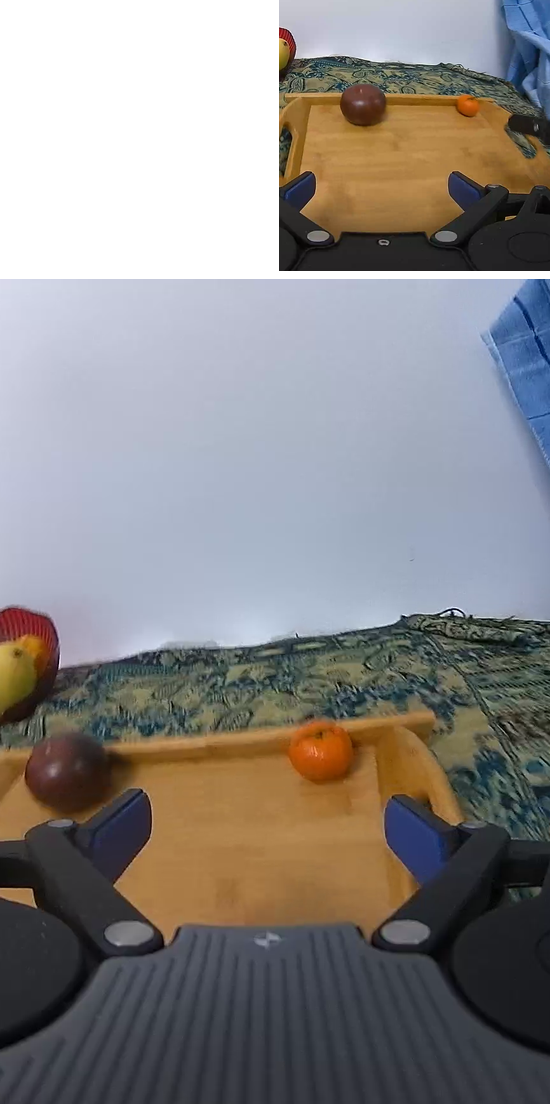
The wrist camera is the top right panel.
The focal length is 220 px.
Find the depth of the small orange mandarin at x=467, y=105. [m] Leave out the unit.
0.344
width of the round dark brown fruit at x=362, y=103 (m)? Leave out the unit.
0.065
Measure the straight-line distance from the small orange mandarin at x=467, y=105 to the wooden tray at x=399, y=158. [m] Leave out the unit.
0.164
